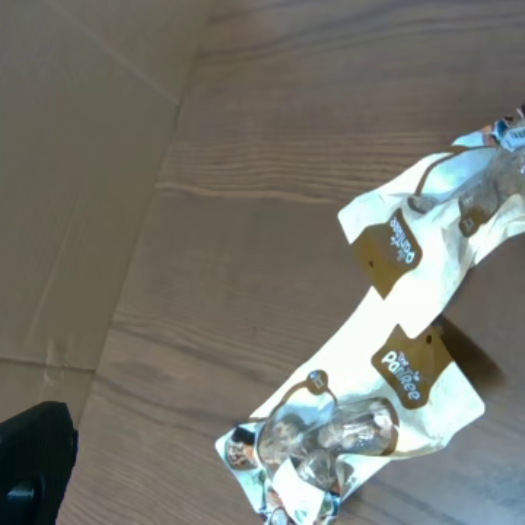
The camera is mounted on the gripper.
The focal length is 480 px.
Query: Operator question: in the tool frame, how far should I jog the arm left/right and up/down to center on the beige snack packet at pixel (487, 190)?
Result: 15.3 centimetres right, then 4.3 centimetres down
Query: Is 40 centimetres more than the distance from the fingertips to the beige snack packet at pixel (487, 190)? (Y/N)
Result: Y
